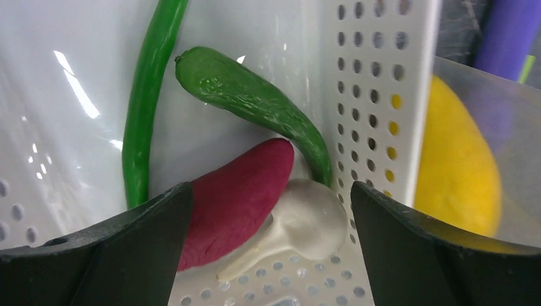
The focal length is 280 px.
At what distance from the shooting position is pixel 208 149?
0.185m

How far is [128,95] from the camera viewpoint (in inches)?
6.13

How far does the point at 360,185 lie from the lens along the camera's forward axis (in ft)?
0.447

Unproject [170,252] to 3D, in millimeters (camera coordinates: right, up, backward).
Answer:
(-44, -42, -117)

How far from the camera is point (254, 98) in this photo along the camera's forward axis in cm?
15.3

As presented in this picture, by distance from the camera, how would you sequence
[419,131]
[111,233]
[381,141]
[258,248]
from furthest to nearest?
[258,248], [381,141], [419,131], [111,233]

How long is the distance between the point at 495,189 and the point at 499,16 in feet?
0.476

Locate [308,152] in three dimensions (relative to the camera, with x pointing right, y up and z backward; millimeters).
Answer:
(23, 1, -191)

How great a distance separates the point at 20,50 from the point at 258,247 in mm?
182

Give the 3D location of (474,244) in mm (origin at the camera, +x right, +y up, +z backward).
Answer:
(50, -23, -68)

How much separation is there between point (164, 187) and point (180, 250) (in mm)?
65

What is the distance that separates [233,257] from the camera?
0.211 meters

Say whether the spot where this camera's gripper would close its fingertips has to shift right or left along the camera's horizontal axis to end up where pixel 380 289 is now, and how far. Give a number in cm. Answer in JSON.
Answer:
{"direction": "right", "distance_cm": 4.4}

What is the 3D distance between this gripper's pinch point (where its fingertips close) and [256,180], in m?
0.022

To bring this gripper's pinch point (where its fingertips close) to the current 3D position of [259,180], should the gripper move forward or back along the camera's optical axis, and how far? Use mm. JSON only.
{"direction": "forward", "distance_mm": 21}

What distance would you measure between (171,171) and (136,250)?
9.8 cm

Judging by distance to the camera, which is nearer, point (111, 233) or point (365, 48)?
point (111, 233)

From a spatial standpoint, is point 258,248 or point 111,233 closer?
point 111,233

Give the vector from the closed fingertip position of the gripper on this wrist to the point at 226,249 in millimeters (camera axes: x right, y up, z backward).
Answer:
(-27, -39, -16)

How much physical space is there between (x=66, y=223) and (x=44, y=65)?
94mm

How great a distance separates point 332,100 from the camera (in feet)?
0.633

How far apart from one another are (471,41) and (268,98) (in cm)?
20.6

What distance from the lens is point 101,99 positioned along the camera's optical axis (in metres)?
0.151

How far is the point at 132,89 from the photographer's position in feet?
0.496

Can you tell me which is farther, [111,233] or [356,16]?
[356,16]

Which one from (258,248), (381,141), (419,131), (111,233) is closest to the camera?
(111,233)

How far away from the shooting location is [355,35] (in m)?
0.155
